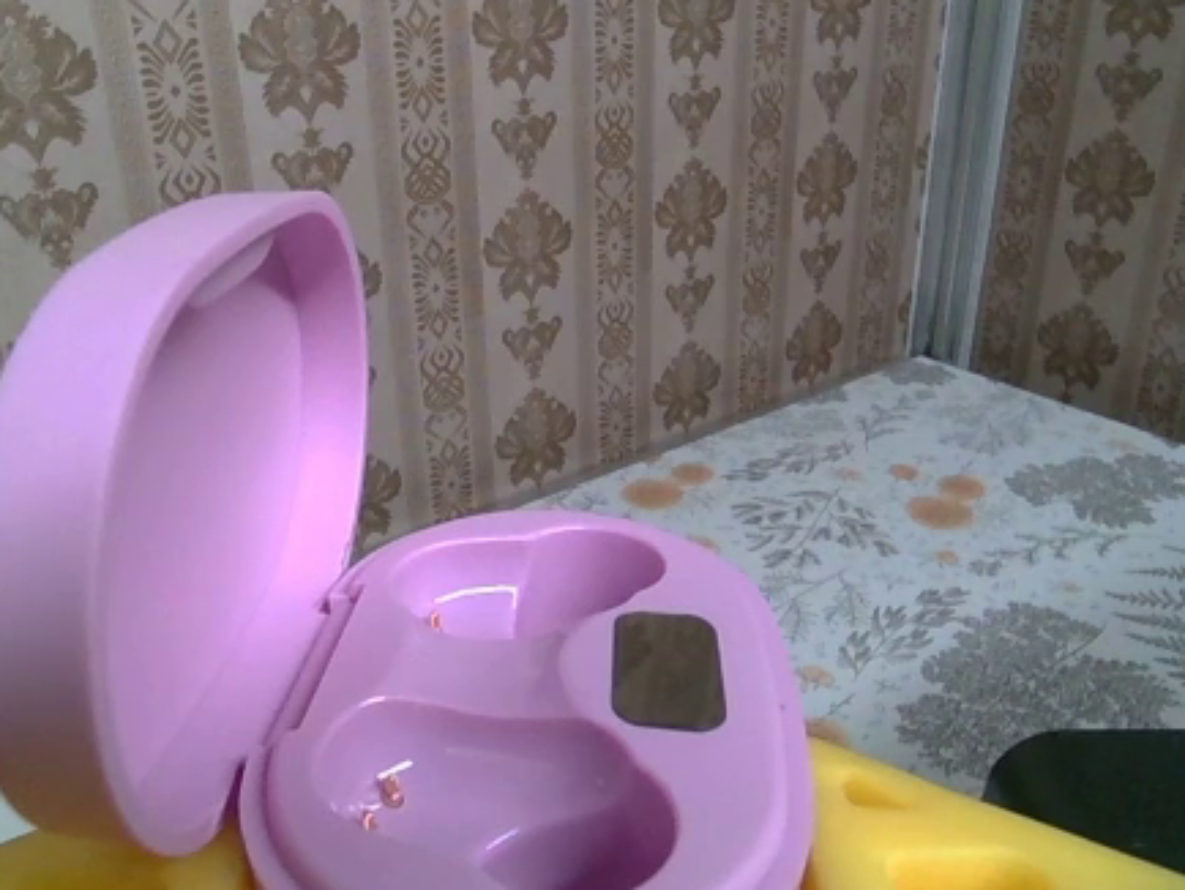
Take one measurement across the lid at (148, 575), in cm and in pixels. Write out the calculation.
Physical span ≈ 4.1 cm
Opposite edges: (99, 835), (220, 197)
Span in pixels = √((220 − 99)² + (835 − 197)²) = 649 px
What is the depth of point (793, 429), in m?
0.79
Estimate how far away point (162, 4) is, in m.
0.52
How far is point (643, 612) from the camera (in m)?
0.09
